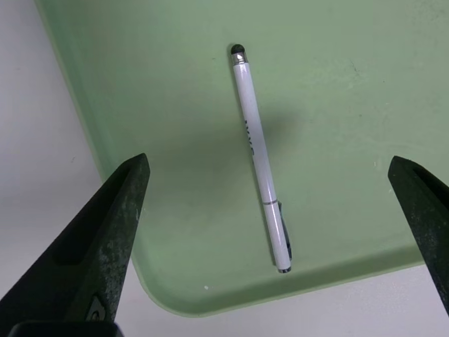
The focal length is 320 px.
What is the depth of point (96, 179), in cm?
20.3
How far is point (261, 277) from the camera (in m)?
0.213
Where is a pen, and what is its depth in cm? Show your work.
Pixel: (259, 139)
Edge pixels: (235, 44), (286, 272)
Span in pixels = sqrt((286 - 235)^2 + (272 - 44)^2) = 234 px
Physical span: about 13.9 cm
Depth = focal length * physical span / span in pixels = 320 * 13.9 / 234 = 19.0 cm
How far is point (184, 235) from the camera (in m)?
0.208
